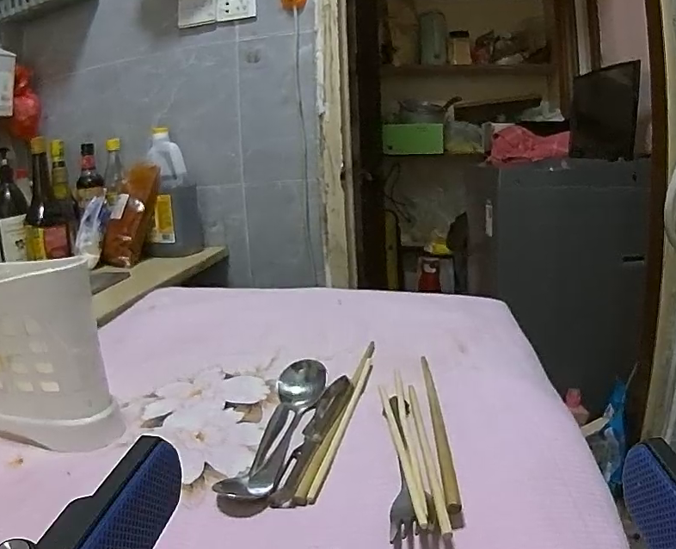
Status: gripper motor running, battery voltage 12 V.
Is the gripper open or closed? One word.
Open
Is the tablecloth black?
No, it's pink.
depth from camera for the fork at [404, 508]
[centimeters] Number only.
25.7
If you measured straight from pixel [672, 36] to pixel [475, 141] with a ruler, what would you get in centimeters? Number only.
126.5
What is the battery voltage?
The battery voltage is 12 V.
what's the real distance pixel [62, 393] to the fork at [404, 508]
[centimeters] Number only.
24.4
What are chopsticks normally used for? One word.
Eating
